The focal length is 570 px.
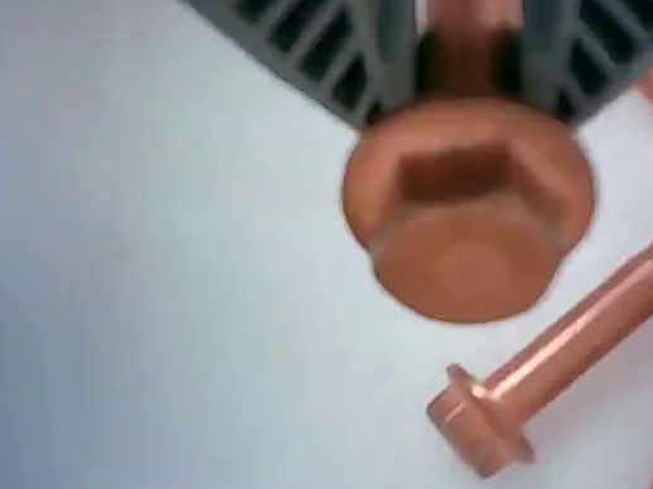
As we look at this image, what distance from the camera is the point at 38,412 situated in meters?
0.243

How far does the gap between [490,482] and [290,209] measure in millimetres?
160

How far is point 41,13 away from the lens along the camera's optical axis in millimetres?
211

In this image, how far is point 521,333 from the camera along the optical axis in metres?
0.254

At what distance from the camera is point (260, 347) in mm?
245

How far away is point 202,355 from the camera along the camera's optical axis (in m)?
0.243

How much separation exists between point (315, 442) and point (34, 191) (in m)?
0.159

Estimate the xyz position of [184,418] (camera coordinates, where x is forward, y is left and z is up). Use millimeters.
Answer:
(248, 62, -76)

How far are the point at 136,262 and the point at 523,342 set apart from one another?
17.0cm

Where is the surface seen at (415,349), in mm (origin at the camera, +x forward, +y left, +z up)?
(252, -39, -46)

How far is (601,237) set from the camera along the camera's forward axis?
246mm

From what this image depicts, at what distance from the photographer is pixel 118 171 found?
22.4 centimetres

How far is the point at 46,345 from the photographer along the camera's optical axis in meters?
0.237

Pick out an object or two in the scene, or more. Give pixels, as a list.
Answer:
- copper bolt (465, 210)
